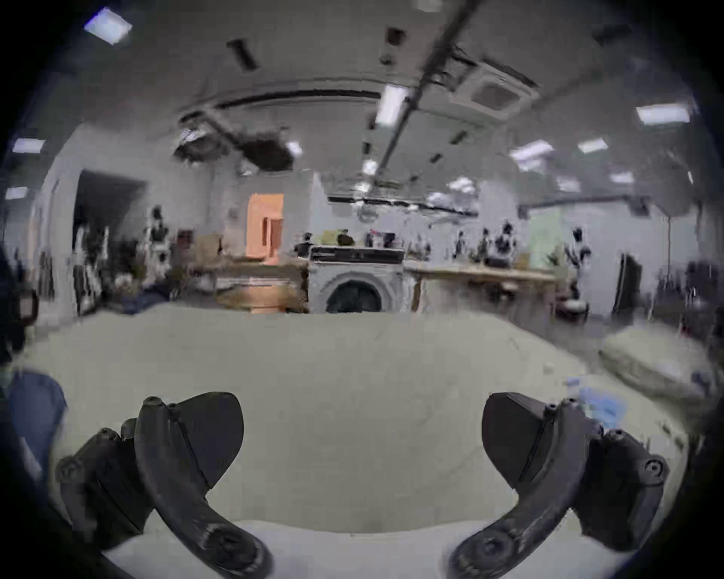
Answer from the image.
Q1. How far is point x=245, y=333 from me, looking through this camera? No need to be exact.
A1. From the look of it, point x=245, y=333 is 0.6 meters from the camera.

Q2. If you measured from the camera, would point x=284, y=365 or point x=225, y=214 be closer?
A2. Of the two, point x=284, y=365 and point x=225, y=214, the one nearest the camera is point x=284, y=365.

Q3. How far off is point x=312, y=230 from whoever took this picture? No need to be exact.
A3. The camera sees point x=312, y=230 at a depth of 6.3 meters.

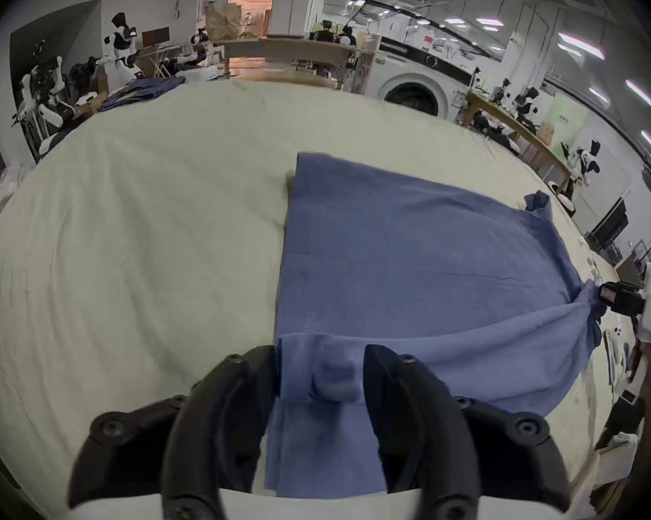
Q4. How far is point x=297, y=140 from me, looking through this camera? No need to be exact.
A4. From the look of it, point x=297, y=140 is 0.3 meters from the camera.

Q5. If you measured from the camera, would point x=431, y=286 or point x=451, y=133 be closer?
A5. Of the two, point x=431, y=286 and point x=451, y=133, the one nearest the camera is point x=431, y=286.

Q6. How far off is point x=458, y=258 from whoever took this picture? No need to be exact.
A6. The camera sees point x=458, y=258 at a depth of 0.2 meters.

